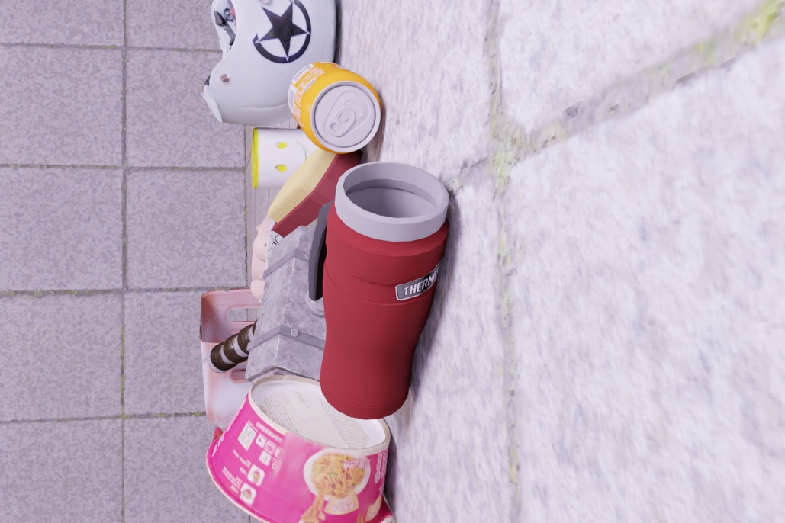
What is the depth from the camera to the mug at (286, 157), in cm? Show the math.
Edges: (251, 148), (316, 148)
Actual size across the view ≈ 8.8 cm
Size in the image = 316 - 251 = 65 px
Focal length ≈ 700 px
Depth = focal length * actual size / size in the image = 700 * 8.8 / 65 = 94.8 cm
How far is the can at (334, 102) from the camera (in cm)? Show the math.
Edges: (288, 107), (381, 107)
Actual size across the view ≈ 9.5 cm
Size in the image = 381 - 288 = 93 px
Depth = focal length * actual size / size in the image = 700 * 9.5 / 93 = 71.5 cm
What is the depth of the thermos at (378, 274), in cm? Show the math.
Edges: (396, 162), (339, 411)
Actual size across the view ≈ 19.8 cm
Size in the image = sqrt((396 - 339)^2 + (411 - 162)^2) = 255 px
Depth = focal length * actual size / size in the image = 700 * 19.8 / 255 = 54.4 cm
